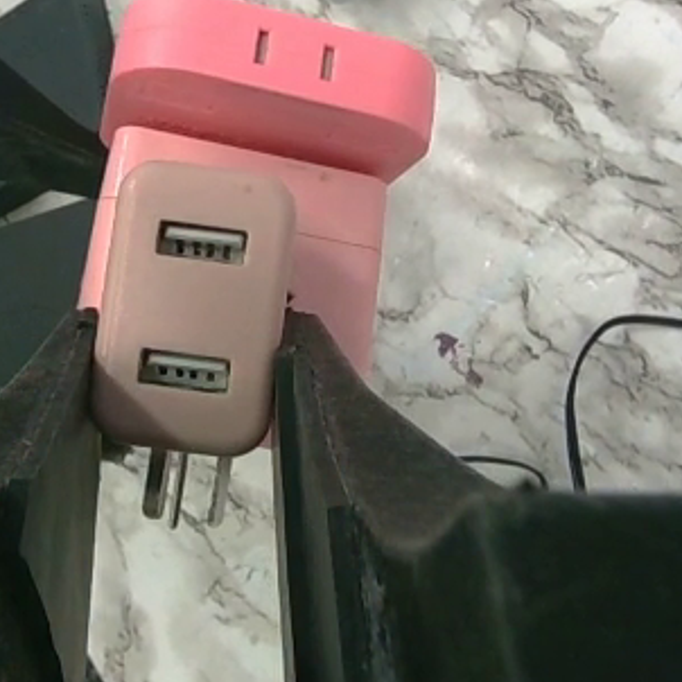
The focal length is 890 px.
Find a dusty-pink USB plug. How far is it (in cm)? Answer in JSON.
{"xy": [199, 283], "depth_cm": 12.3}
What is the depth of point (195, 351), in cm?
12.3
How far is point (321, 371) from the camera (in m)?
0.113
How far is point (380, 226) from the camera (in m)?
0.183
